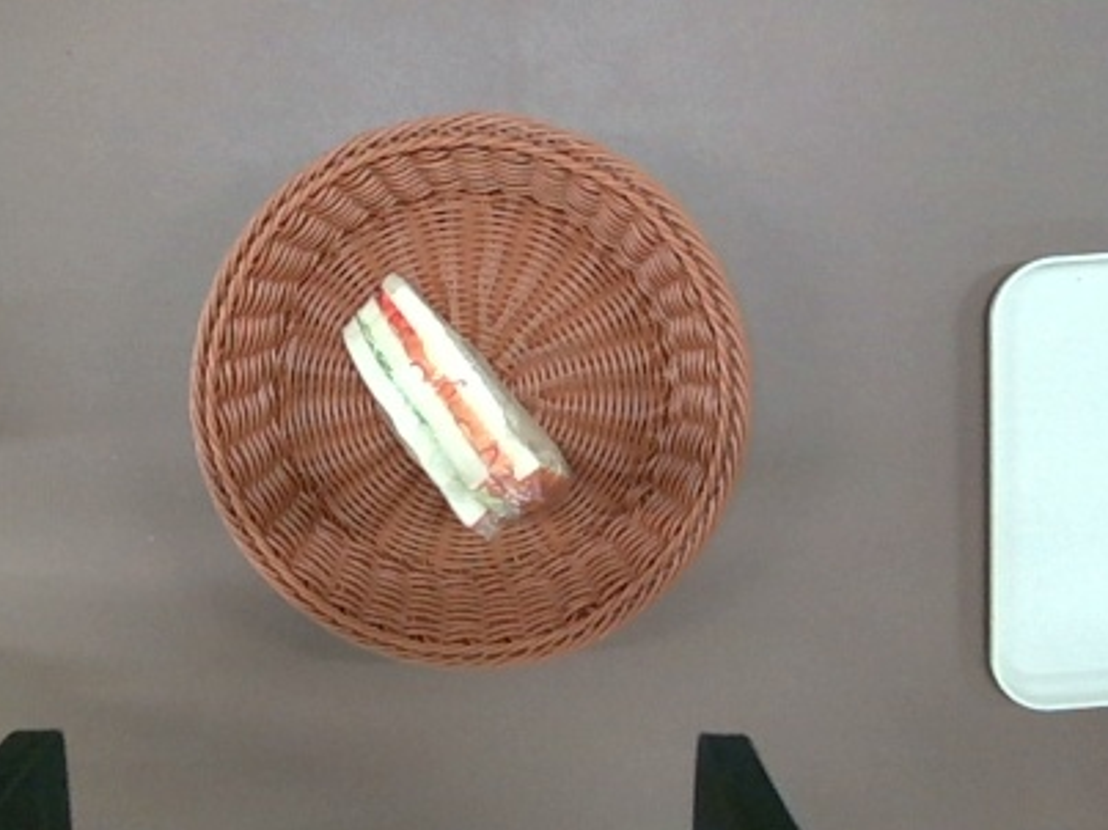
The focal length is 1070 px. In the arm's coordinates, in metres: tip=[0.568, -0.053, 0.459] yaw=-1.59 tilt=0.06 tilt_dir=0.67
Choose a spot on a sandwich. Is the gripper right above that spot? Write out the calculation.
Sandwich: at (449, 405)
Going straight down, the gripper lands at: (467, 428)
Gap right in the picture ≈ -0.008 m
Gap up in the picture ≈ 0.010 m
Picture right, in the arm's axes = (cos(yaw), sin(yaw)) = (cos(-1.59), sin(-1.59)) = (-0.019, -1.000)
Picture up, in the arm's axes = (-sin(yaw), cos(yaw)) = (1.000, -0.019)
Move = gap right × picture right + gap up × picture up = -0.008 × (-0.019, -1.000) + 0.010 × (1.000, -0.019) = (0.010, 0.008) m
New position = tip + move = (0.568, -0.053) + (0.010, 0.008) = (0.578, -0.045) m
Distance to move = √(0.010² + 0.008²) = 0.013 m
Lined up (within 0.02 m)? 0.013 < 0.02, so yes
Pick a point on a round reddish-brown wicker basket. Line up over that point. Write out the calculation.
Round reddish-brown wicker basket: at (268, 476)
Going straight down, the gripper lands at: (467, 428)
Gap right in the picture ≈ -0.114 m
Gap up in the picture ≈ -0.038 m
Picture right, in the arm's axes = (cos(yaw), sin(yaw)) = (cos(-1.59), sin(-1.59)) = (-0.019, -1.000)
Picture up, in the arm's axes = (-sin(yaw), cos(yaw)) = (1.000, -0.019)
Move = gap right × picture right + gap up × picture up = -0.114 × (-0.019, -1.000) + (-0.038) × (1.000, -0.019) = (-0.036, 0.115) m
New position = tip + move = (0.568, -0.053) + (-0.036, 0.115) = (0.532, 0.062) m
Distance to move = √((-0.036)² + 0.115²) = 0.121 m
Lined up already (within 0.02 m)? 0.121 ≥ 0.02, so no
